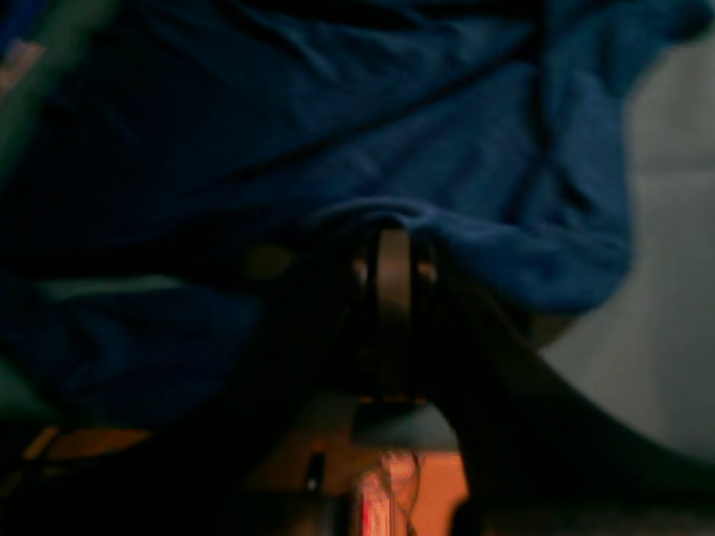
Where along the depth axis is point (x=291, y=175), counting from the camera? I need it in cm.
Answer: The depth is 34 centimeters.
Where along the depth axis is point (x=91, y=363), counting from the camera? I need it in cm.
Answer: The depth is 35 centimeters.
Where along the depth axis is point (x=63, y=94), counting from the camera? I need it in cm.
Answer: The depth is 49 centimeters.
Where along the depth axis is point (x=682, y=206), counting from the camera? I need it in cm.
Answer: The depth is 23 centimeters.
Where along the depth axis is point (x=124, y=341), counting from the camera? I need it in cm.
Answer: The depth is 34 centimeters.
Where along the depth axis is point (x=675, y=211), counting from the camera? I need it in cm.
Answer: The depth is 23 centimeters.
